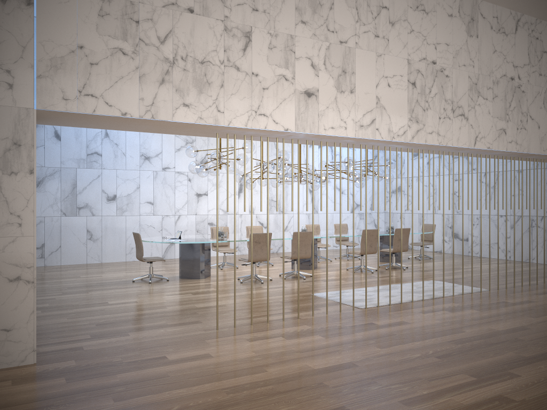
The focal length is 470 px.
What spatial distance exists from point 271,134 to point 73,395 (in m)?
3.89

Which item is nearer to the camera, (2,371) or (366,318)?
(2,371)

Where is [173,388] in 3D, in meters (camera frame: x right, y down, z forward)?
(-0.85, 1.56, 4.01)

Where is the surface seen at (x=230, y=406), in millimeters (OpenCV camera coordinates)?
(-332, 1557, 3658)

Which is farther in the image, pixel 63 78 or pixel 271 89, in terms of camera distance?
pixel 271 89

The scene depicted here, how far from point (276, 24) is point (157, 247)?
8.77m

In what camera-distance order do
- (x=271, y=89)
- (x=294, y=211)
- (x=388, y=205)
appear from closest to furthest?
(x=271, y=89) < (x=294, y=211) < (x=388, y=205)

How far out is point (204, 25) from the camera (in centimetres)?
551

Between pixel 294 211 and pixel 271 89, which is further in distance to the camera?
pixel 294 211

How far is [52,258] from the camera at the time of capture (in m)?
12.0

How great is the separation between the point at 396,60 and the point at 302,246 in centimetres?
436

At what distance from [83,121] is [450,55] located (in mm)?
5636

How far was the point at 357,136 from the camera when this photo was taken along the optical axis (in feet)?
21.8

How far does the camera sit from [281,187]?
50.3ft

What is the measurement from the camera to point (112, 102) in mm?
5001

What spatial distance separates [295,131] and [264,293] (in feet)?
11.0

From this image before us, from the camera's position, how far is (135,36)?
5.12m

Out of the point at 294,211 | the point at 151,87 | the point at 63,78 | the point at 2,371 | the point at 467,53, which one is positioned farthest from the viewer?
the point at 294,211

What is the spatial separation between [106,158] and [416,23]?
8713 mm

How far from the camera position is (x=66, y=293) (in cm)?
826

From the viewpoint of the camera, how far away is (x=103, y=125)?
5645mm

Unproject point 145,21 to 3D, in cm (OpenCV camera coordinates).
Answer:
(-140, -201, 517)

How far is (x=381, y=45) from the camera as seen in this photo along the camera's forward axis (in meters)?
6.86
